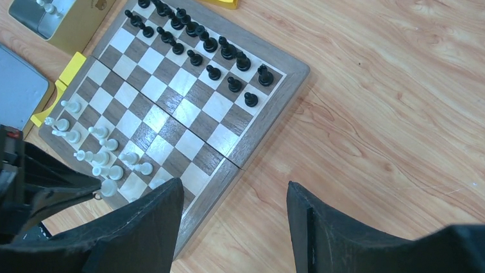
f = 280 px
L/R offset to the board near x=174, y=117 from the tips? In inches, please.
3.3 inches to the left.

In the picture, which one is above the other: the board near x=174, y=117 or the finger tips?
The board near x=174, y=117.

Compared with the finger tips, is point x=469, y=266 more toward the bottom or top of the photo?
Bottom.

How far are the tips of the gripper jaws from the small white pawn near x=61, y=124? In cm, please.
35.8 centimeters.

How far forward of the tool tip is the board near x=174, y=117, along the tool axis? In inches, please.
7.0 inches.

